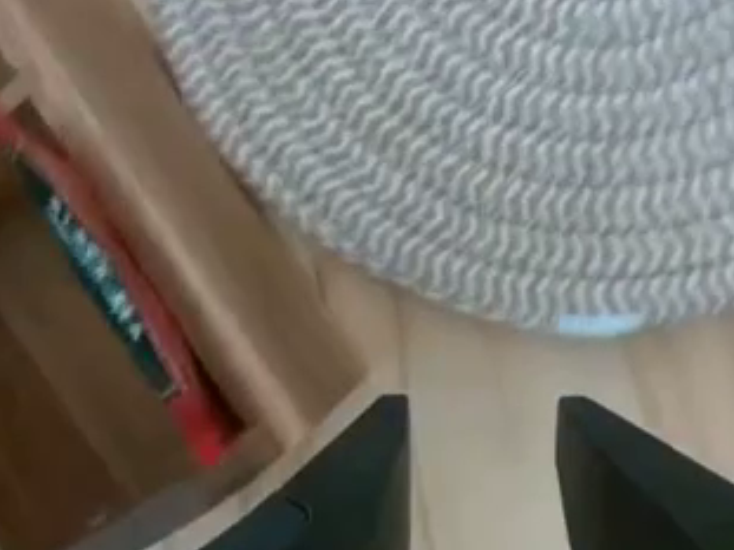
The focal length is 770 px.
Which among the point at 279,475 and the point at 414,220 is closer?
the point at 414,220

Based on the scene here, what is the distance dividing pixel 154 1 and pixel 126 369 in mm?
89

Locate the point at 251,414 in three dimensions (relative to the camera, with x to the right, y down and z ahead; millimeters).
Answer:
(-23, 28, 153)

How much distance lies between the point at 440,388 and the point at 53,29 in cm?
11.3

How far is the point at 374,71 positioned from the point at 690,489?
0.120 m

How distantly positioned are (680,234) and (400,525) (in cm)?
10.0

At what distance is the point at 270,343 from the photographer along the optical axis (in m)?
0.159

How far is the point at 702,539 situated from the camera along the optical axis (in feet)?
0.208

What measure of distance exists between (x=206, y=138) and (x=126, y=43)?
2.7 cm

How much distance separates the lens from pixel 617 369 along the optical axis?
6.71 inches

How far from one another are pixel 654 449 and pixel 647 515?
13mm

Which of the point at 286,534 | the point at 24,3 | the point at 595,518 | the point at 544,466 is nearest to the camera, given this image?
the point at 286,534

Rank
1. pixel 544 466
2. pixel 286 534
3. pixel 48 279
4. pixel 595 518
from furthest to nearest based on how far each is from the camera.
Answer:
pixel 48 279
pixel 544 466
pixel 595 518
pixel 286 534

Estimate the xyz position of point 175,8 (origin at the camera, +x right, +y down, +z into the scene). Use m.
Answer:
(-0.043, -0.061, 0.179)

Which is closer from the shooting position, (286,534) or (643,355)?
(286,534)

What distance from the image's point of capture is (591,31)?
156 mm

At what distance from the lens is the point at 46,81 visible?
0.151 meters

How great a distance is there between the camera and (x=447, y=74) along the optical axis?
16.5cm

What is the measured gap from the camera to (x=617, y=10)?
0.155 m

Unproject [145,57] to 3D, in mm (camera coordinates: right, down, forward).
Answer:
(-51, -50, 182)

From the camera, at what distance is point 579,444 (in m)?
0.091

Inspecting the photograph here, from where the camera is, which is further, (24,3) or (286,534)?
(24,3)

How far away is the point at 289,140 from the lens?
0.176 metres
